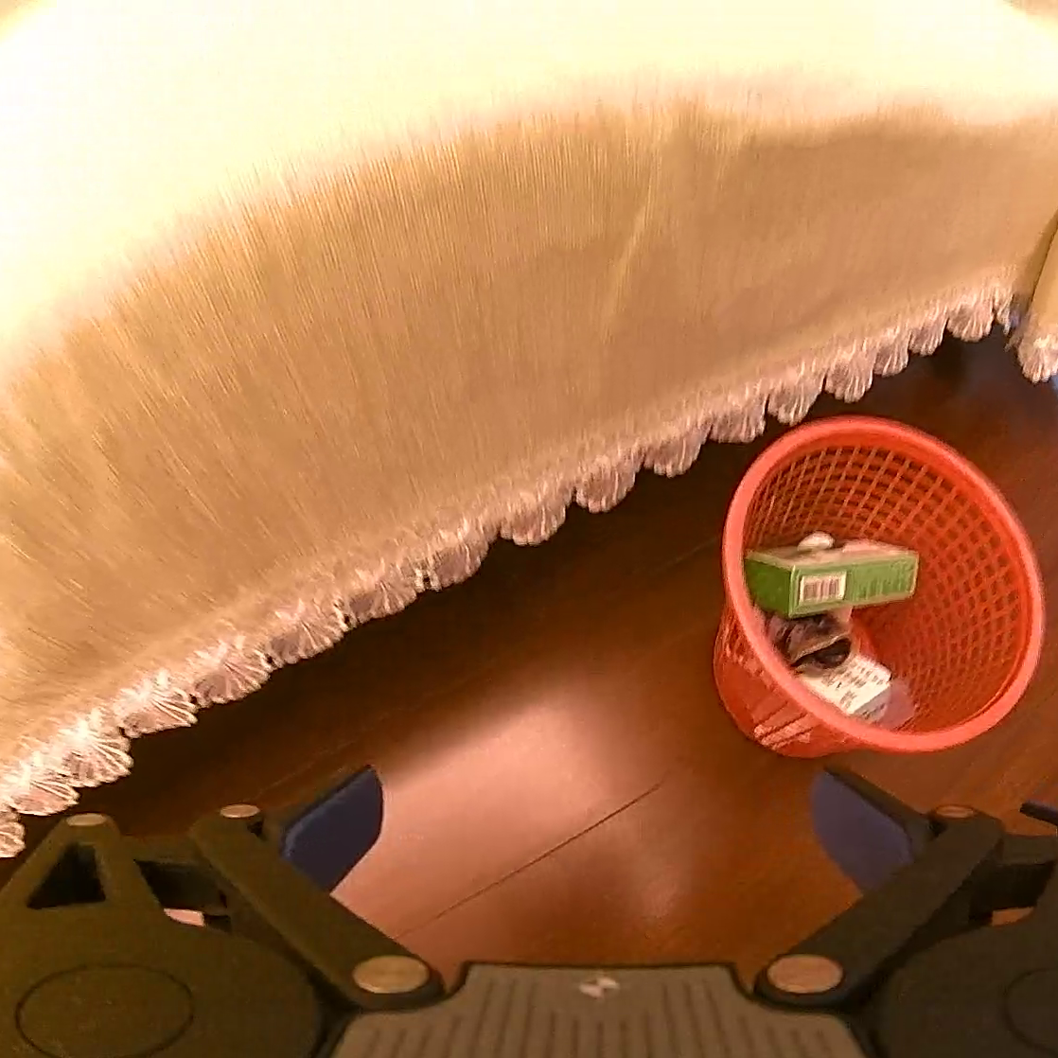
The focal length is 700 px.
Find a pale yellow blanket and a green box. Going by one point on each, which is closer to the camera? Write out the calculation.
Pale yellow blanket: pixel (246, 309), depth ≈ 20.4 cm
Green box: pixel (793, 583), depth ≈ 40.7 cm
Depths: 20.4 < 40.7
Closer: pale yellow blanket
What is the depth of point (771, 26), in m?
0.22
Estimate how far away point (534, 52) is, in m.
0.19
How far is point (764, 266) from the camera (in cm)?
32.9
